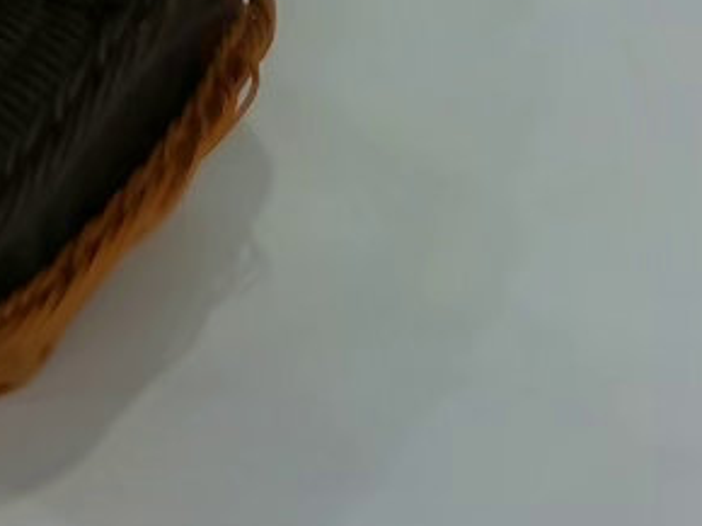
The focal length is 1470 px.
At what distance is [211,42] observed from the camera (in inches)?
19.74

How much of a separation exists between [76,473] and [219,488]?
0.048m

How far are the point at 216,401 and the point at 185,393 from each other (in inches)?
0.45

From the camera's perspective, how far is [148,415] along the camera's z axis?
1.663ft

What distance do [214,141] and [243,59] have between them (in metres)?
0.032

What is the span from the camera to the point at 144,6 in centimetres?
44.2

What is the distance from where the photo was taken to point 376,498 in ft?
1.638

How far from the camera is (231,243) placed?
545 mm

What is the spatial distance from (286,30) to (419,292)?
13.1 cm

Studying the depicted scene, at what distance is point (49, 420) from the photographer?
502 mm

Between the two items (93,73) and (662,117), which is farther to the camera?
(662,117)

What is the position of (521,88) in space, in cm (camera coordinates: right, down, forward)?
(6.8, -7.0, 59.4)

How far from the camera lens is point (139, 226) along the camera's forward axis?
0.475m

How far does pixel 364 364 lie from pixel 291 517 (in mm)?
63

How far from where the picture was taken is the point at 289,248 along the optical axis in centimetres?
54.6

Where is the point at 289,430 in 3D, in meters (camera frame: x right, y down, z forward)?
(-0.021, 0.058, 0.509)

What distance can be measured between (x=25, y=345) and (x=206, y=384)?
8.0 centimetres

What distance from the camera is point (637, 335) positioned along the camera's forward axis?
0.541 m

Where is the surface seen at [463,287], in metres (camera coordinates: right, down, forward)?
(0.041, 0.009, 0.544)
